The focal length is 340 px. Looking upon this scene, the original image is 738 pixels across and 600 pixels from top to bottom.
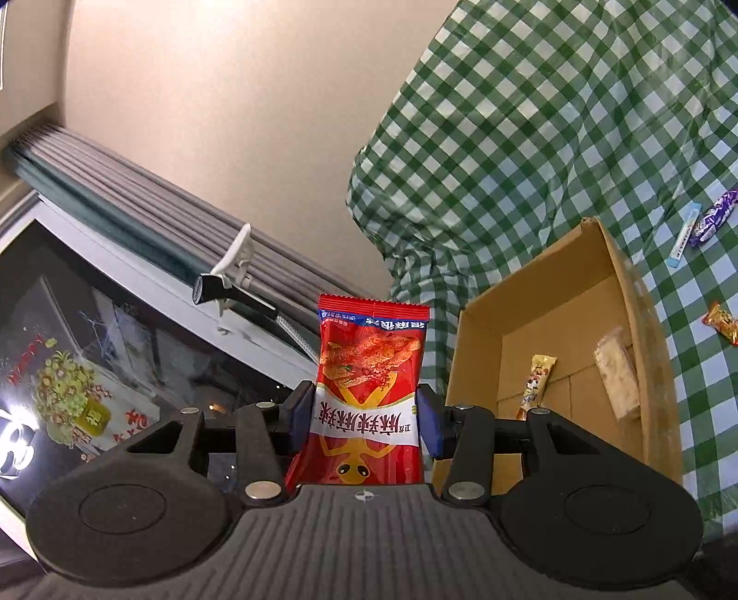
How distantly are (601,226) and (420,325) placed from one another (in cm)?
36.4

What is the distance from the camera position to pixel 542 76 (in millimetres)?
461

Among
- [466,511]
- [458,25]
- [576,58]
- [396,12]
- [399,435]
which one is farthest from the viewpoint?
[396,12]

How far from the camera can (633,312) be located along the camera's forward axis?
272 mm

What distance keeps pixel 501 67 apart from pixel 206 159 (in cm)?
97.2

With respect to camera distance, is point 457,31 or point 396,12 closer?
point 457,31

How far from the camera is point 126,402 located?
0.965m

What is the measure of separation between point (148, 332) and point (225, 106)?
115.2 centimetres

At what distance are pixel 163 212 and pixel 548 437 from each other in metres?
1.328

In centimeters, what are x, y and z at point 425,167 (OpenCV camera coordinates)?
(12.8, -31.0, 70.4)

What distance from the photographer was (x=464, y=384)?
50.3 cm

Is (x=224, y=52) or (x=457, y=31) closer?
(x=457, y=31)

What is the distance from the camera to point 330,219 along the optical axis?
109.0 cm

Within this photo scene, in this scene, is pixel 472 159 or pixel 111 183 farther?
pixel 111 183

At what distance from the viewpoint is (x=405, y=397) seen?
127 mm

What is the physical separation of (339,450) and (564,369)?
1.394 feet

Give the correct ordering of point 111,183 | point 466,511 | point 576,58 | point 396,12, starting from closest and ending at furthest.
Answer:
point 466,511
point 576,58
point 396,12
point 111,183

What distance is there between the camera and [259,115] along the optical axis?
0.869 meters

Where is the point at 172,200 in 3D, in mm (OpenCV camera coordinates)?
(-732, -413, 1111)

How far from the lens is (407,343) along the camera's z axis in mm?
136

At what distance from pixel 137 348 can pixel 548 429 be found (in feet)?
6.069

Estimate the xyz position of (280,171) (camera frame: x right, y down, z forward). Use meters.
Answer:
(-0.271, -0.431, 1.001)

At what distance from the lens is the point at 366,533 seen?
4.7 centimetres
